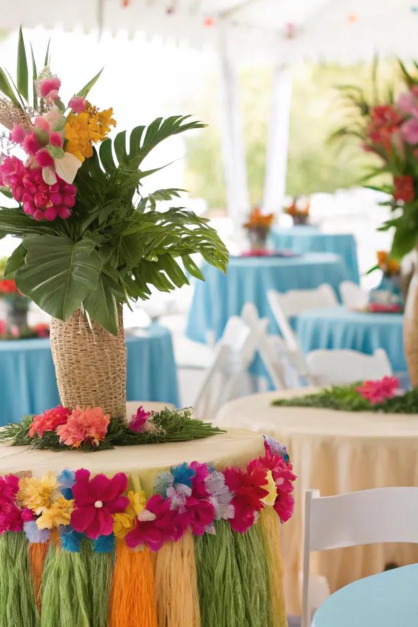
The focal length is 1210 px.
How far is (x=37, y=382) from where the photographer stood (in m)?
5.55

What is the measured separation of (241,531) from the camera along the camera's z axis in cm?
287

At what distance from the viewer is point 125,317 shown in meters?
9.66

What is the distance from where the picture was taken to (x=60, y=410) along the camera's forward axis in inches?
122

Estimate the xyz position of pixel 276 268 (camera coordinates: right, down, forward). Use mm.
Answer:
(524, -344, 9351)

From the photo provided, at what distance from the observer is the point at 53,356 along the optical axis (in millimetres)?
3139

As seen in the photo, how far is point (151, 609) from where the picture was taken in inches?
108

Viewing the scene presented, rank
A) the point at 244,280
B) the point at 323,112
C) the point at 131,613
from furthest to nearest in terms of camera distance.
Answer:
1. the point at 323,112
2. the point at 244,280
3. the point at 131,613

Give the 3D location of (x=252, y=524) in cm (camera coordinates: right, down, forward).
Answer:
(10, 51, 290)

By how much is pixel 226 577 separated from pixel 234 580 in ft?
0.09

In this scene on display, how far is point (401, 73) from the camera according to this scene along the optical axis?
4124 mm

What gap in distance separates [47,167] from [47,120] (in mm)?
111

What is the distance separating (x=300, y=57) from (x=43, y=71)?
9808 millimetres

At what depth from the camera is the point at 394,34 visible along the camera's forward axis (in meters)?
11.9

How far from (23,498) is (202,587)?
0.47 meters

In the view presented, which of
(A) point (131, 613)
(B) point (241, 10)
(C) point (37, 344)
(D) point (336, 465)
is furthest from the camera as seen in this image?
(B) point (241, 10)

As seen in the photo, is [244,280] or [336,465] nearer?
[336,465]

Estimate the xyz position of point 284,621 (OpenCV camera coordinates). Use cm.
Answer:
(19, 78, 302)

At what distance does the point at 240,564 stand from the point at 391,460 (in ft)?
3.21

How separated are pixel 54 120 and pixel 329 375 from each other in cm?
239

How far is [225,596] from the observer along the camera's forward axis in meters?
2.83

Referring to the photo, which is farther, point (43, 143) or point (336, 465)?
point (336, 465)

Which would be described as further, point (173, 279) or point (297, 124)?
point (297, 124)
